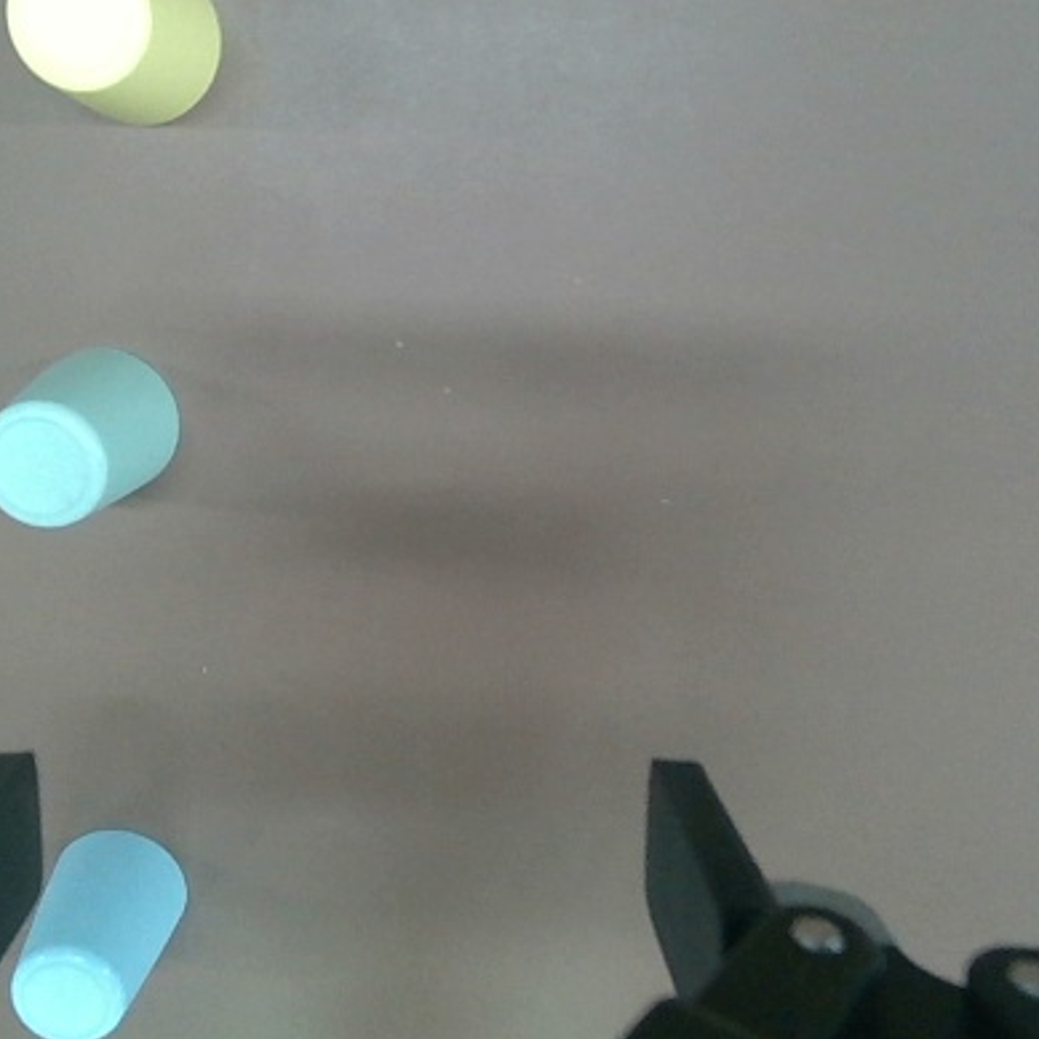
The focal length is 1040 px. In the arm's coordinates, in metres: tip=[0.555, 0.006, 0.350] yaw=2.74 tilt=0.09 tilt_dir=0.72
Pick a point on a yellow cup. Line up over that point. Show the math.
Yellow cup: pixel (110, 22)
Going straight down, the gripper lands at: (421, 388)
Error right in the picture: about -0.116 m
Error up in the picture: about 0.160 m
Picture right, in the arm's axes = (cos(yaw), sin(yaw)) = (cos(2.74), sin(2.74)) = (-0.920, 0.391)
Picture up, in the arm's axes = (-sin(yaw), cos(yaw)) = (-0.391, -0.920)
Move = error right * picture right + error up * picture up = -0.116 * (-0.920, 0.391) + 0.160 * (-0.391, -0.920) = (0.044, -0.193) m
Goal = tip + move = (0.555, 0.006) + (0.044, -0.193) = (0.599, -0.187) m
Distance to move = sqrt(0.044^2 + (-0.193)^2) = 0.198 m
Lined up to begin with (within 0.02 m)? 0.198 >= 0.02, so no
